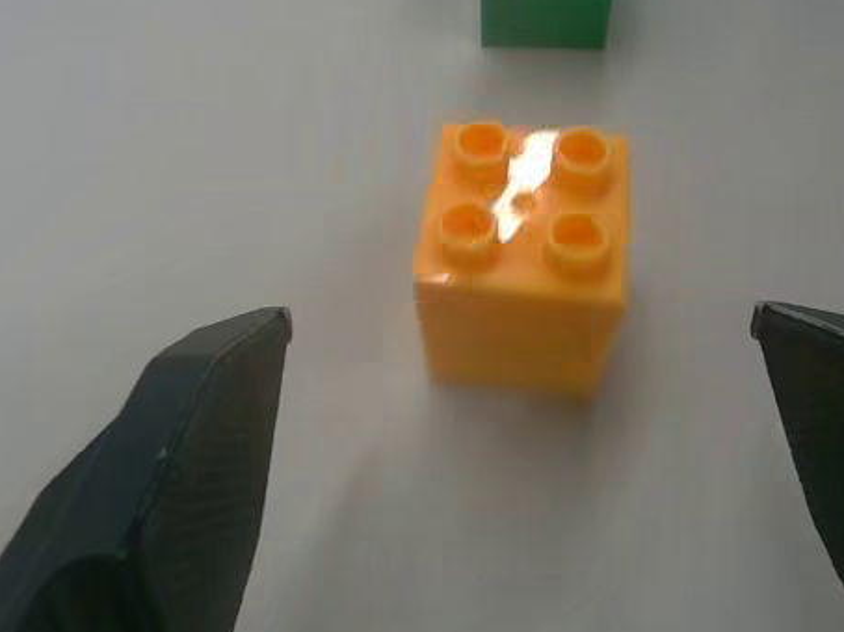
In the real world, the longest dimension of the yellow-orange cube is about 4 centimetres.
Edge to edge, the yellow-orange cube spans 3 centimetres.
